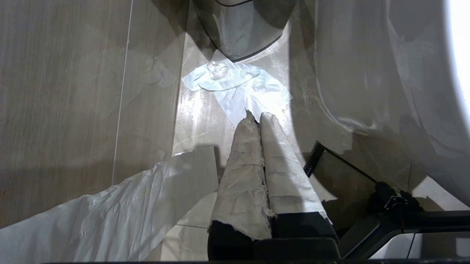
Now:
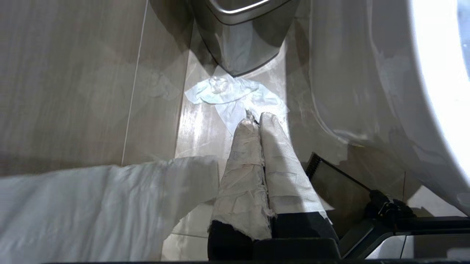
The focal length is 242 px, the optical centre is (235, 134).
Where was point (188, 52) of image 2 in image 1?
[185, 34]
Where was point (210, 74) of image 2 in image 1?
[209, 59]
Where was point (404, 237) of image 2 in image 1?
[413, 235]
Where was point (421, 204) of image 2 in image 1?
[426, 193]
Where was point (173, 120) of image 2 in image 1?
[170, 109]
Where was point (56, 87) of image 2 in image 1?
[28, 83]
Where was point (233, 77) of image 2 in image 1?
[233, 62]
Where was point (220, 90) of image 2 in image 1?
[219, 76]
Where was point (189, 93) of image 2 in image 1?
[186, 80]
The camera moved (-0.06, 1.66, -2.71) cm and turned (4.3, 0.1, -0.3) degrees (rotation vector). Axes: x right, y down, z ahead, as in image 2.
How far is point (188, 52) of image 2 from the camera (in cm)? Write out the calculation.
Same point in image 1: (185, 34)
Lens distortion: small
Corrected for the turn = (185, 34) rotated by (-4.3, -0.1, 0.3) degrees = (186, 54)
Disparity in x = 186 - 188 = -2 px, too small to triangulate
Depth ≈ 61.7 cm
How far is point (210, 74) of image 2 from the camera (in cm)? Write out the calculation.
Same point in image 1: (209, 59)
Lens distortion: small
Corrected for the turn = (209, 59) rotated by (-4.3, -0.1, 0.3) degrees = (209, 78)
Disparity in y = 78 - 74 = 4 px, too small to triangulate
Depth ≈ 62.2 cm
